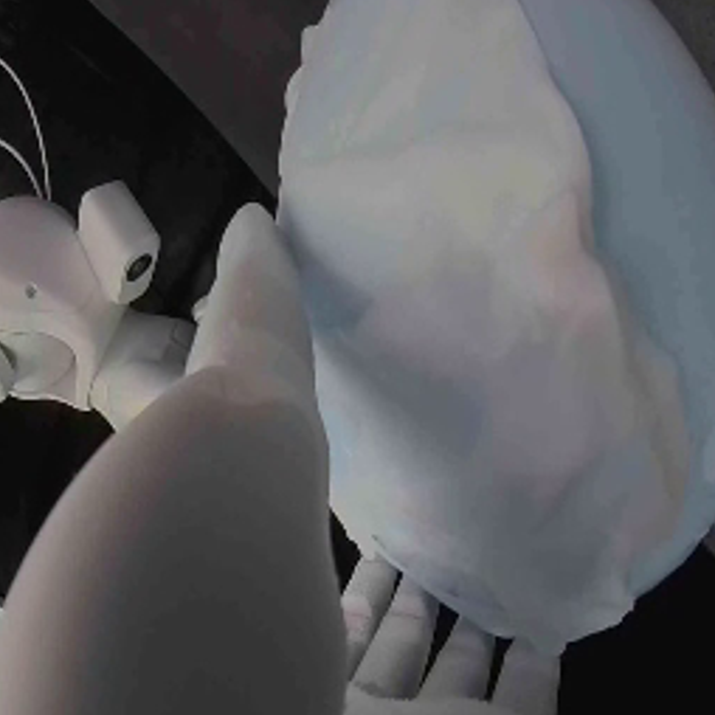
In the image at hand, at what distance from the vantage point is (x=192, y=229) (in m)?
1.038

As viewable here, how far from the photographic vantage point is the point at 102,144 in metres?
0.842

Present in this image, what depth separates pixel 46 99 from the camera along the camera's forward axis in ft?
2.374

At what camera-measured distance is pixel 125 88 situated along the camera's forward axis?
838 mm
